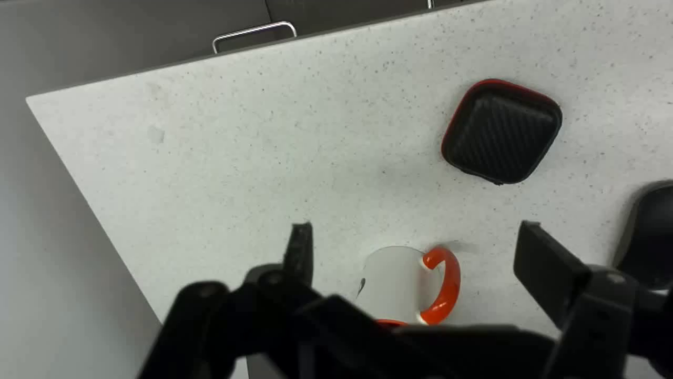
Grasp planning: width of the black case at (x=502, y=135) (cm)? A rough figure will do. About 7 cm.
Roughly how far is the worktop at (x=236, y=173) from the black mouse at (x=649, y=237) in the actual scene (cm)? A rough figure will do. About 37 cm.
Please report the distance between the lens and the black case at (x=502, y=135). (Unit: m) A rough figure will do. About 0.28 m.
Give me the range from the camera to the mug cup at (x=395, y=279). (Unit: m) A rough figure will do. About 0.36 m.
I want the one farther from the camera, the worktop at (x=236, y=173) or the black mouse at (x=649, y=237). The worktop.
